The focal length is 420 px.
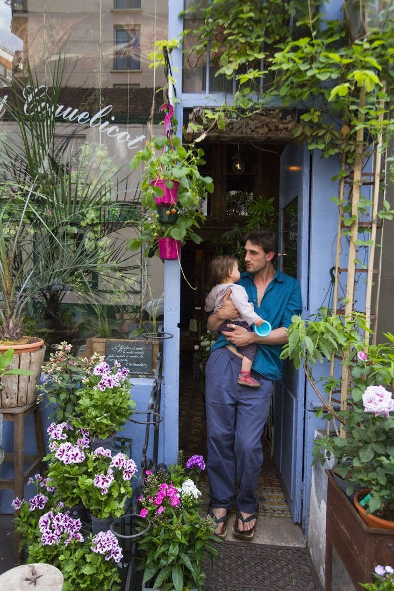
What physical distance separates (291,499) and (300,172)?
238 cm

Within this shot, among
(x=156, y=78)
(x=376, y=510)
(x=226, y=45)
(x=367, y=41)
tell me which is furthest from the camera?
(x=156, y=78)

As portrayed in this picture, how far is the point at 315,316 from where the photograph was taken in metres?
2.85

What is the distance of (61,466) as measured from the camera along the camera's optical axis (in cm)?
219

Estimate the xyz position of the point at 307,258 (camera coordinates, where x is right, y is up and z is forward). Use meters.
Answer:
(0.77, 0.26, 2.92)

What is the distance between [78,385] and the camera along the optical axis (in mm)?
2795

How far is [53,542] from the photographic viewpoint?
2.15m

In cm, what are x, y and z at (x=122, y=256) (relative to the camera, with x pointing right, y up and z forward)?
(-56, 30, 317)

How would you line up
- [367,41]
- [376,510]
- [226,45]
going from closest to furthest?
1. [376,510]
2. [367,41]
3. [226,45]

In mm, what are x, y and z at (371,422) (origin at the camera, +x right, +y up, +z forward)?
(801, -585, 1923)

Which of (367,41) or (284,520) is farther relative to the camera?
(284,520)

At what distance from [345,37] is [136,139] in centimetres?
159

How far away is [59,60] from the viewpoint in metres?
3.31

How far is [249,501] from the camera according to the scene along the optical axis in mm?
2881

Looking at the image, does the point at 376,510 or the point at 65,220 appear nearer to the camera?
the point at 376,510

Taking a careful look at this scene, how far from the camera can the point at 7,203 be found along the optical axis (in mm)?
3111

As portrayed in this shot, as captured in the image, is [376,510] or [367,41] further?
[367,41]

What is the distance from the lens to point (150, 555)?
217 cm

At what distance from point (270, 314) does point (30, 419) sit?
187 centimetres

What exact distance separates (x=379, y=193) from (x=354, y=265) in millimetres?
699

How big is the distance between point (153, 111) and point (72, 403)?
2.24 m

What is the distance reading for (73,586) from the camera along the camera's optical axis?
2029 millimetres

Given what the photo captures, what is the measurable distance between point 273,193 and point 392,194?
2.86 meters
